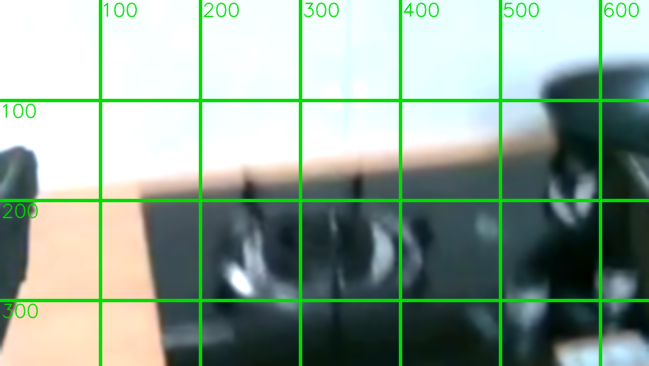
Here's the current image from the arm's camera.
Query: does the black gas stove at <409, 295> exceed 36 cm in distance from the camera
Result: Yes
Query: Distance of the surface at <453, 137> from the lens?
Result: Approximately 106.1 cm
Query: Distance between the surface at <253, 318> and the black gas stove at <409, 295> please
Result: Approximately 14.7 cm
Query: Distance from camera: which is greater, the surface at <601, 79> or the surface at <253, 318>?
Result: The surface at <601, 79>
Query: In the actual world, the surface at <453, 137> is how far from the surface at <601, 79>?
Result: Approximately 21.3 cm
